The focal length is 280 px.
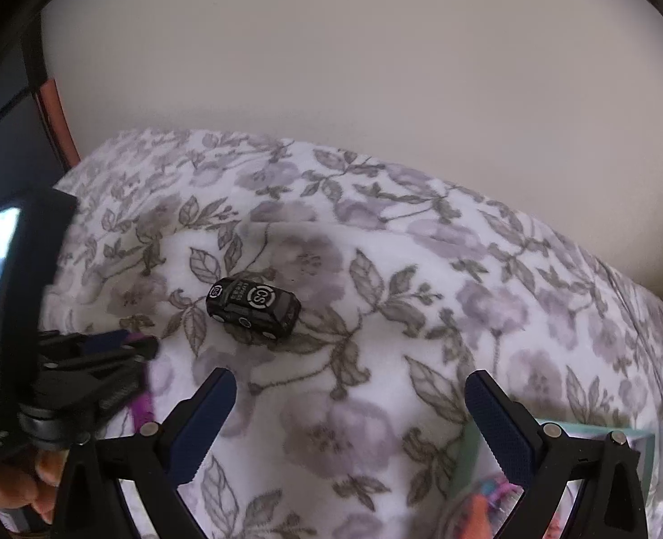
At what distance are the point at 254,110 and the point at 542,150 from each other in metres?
0.40

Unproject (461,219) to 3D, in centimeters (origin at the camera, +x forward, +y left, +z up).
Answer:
(26.2, -13.4, 5.4)

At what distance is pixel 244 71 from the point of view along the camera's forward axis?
0.33 m

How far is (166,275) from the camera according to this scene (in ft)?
0.74

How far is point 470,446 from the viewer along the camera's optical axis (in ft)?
0.41

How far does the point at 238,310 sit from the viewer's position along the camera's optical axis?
0.18 meters

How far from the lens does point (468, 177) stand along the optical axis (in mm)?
298

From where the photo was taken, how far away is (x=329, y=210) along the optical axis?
0.27 m

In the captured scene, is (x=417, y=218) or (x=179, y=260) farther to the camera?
(x=417, y=218)

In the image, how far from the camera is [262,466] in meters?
0.14

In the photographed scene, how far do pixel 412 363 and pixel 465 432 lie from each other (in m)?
0.06

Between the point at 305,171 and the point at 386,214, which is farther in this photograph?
the point at 305,171

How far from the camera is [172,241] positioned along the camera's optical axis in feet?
0.82

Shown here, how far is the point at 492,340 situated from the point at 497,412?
134 millimetres

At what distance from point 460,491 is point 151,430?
0.15 m

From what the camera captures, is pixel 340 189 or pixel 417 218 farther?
pixel 340 189

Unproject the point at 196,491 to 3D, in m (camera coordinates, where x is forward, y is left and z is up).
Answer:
(0.122, 0.093, -0.143)

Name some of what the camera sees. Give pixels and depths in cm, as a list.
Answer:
- black toy car (252, 306): 17.9 cm
